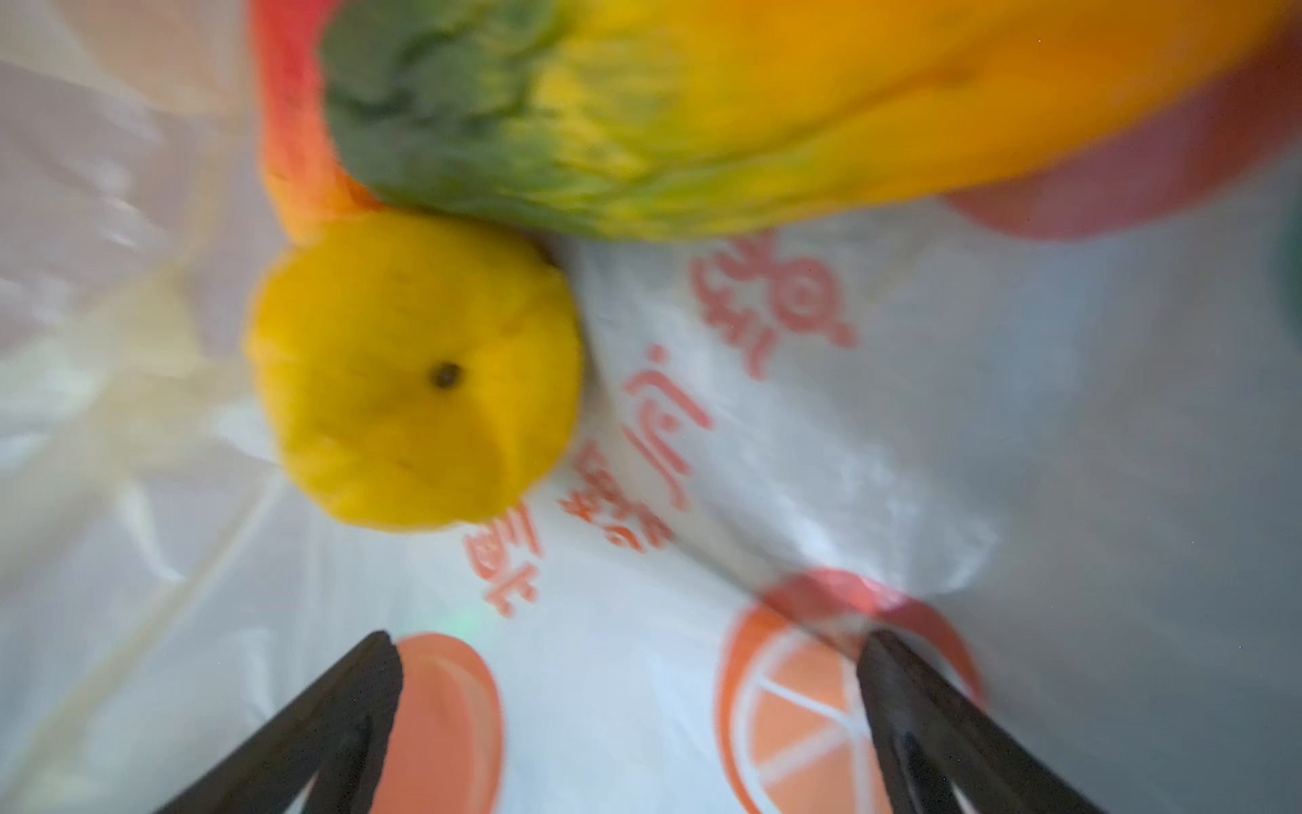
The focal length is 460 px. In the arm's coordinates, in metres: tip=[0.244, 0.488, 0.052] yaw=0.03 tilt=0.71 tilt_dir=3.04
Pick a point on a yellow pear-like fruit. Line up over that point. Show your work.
Yellow pear-like fruit: pixel (415, 374)
Spot straight below the gripper: (701, 577)
Error right in the image ≈ -0.050 m
Error up in the image ≈ 0.050 m
Image right, in the arm's axes = (cos(yaw), sin(yaw)) = (cos(0.03), sin(0.03)) = (1.000, 0.030)
Image up, in the arm's axes = (-sin(yaw), cos(yaw)) = (-0.030, 1.000)
Move = error right · image right + error up · image up = -0.050 · (1.000, 0.030) + 0.050 · (-0.030, 1.000) = (-0.052, 0.049) m
Goal = tip + move = (0.244, 0.488) + (-0.052, 0.049) = (0.192, 0.537) m
Length of the move = √((-0.052)² + 0.049²) = 0.071 m
Lined up to begin with (within 0.02 m)? 0.071 ≥ 0.02, so no
